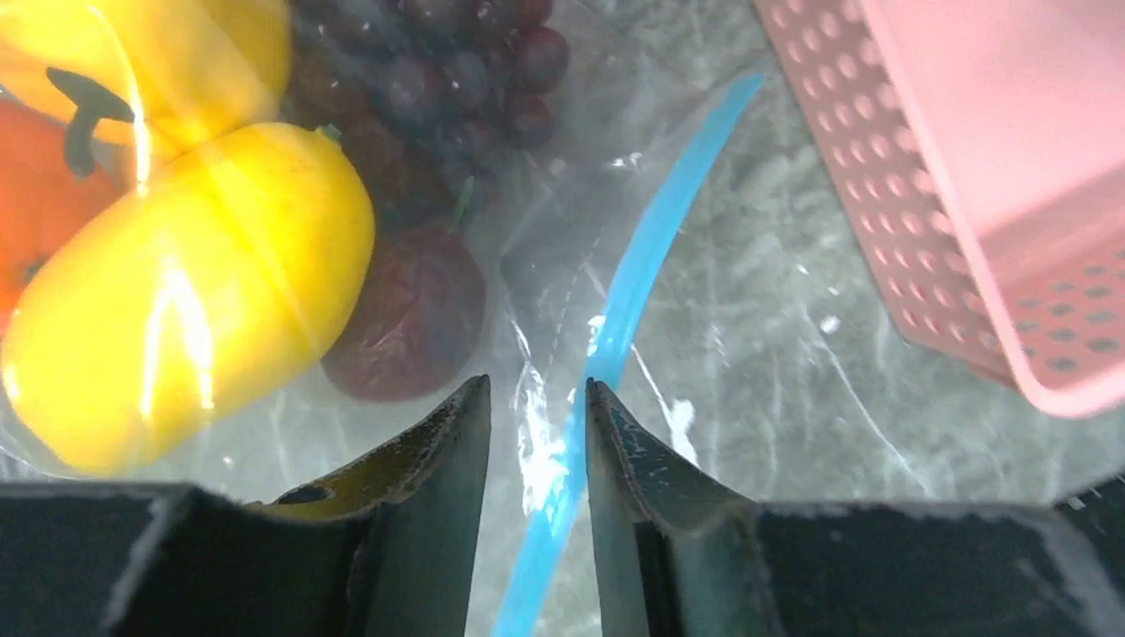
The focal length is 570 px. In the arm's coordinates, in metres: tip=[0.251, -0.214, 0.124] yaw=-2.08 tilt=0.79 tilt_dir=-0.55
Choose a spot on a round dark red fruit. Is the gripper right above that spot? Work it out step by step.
Round dark red fruit: at (540, 45)
Spot straight below the gripper: (537, 335)
Error right in the image ~ 0.000 m
Error up in the image ~ 0.113 m
Image right, in the arm's axes = (cos(yaw), sin(yaw)) = (cos(-2.08), sin(-2.08)) = (-0.487, -0.873)
Image up, in the arm's axes = (-sin(yaw), cos(yaw)) = (0.873, -0.487)
Move = error right * image right + error up * image up = 0.000 * (-0.487, -0.873) + 0.113 * (0.873, -0.487) = (0.099, -0.055) m
Goal = tip + move = (0.251, -0.214) + (0.099, -0.055) = (0.350, -0.269) m
Length of the move = sqrt(0.099**2 + (-0.055)**2) = 0.113 m
Lined up (within 0.02 m)? 0.113 >= 0.02, so no
